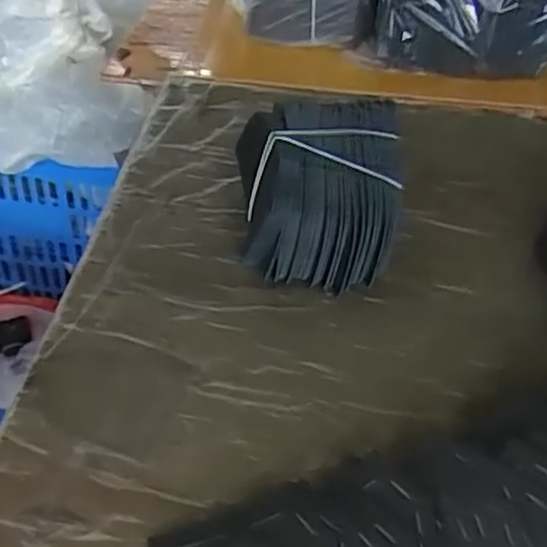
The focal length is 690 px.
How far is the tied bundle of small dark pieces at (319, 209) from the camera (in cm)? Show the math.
Endpoints: (333, 102), (333, 294)
True size: about 13.7 cm
Size in the image = 294 - 102 = 192 px
Depth = focal length * true size / size in the image = 690 * 13.7 / 192 = 49.2 cm
